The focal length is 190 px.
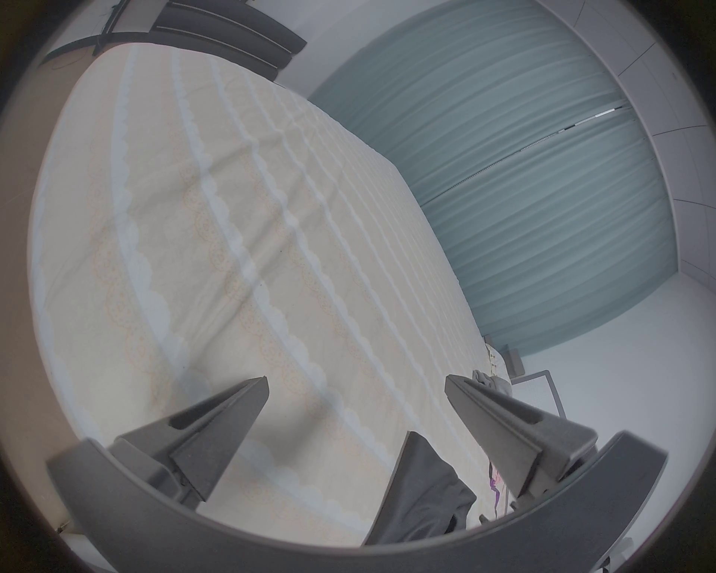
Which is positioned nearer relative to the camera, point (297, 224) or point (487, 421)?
point (487, 421)

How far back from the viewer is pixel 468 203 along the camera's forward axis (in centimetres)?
128.5

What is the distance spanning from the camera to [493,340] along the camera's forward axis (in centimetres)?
155.6

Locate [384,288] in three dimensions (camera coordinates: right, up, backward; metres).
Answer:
(0.044, -0.002, -0.309)

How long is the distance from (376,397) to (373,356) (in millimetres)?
47

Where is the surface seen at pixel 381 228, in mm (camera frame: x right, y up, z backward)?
(52, 126, -403)

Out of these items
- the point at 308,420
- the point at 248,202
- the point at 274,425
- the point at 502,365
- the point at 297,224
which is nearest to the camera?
the point at 274,425

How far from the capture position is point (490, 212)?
1.23 meters

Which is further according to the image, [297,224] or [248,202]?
[297,224]

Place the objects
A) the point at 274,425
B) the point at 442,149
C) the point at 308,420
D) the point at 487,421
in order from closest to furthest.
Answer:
the point at 487,421 < the point at 274,425 < the point at 308,420 < the point at 442,149

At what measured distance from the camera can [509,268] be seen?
4.244 ft

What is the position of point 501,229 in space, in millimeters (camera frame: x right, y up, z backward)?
(1102, 442, -1233)

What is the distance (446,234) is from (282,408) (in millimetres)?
1612

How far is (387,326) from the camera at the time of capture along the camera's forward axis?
0.887 ft

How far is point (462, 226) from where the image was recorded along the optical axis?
4.486ft

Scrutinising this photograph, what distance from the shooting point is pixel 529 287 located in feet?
4.13

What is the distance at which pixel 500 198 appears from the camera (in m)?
1.16

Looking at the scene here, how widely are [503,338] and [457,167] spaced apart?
5.043 feet

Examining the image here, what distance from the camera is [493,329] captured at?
151.8cm

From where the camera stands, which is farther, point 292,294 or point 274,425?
point 292,294

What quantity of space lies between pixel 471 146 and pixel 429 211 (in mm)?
611

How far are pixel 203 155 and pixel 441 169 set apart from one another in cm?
160.5

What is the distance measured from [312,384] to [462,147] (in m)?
1.72
